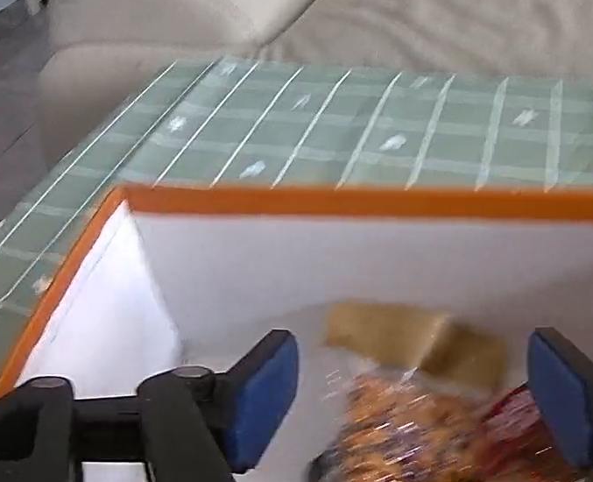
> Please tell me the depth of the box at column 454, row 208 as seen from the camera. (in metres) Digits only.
0.252
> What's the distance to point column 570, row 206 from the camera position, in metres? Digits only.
0.239
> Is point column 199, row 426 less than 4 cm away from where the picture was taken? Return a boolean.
False
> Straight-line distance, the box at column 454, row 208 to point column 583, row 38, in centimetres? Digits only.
42.1
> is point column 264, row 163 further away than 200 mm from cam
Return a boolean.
True
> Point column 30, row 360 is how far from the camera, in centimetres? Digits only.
22.4
